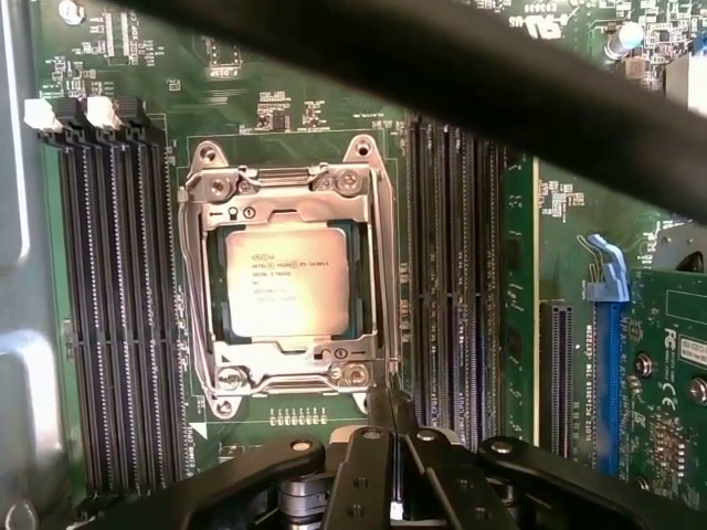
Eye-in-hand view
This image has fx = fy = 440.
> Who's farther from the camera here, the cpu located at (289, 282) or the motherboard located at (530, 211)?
The cpu, I'd say.
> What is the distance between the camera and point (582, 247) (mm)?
Point (582, 247) sits about 158 millimeters away.
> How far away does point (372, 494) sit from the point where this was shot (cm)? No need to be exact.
Roughly 8 centimeters from the viewpoint.
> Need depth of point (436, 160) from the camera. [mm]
Somewhere near 154 millimeters.
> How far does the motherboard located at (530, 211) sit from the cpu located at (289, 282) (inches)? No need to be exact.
~3 inches
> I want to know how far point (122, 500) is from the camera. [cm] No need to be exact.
16 centimeters or so.
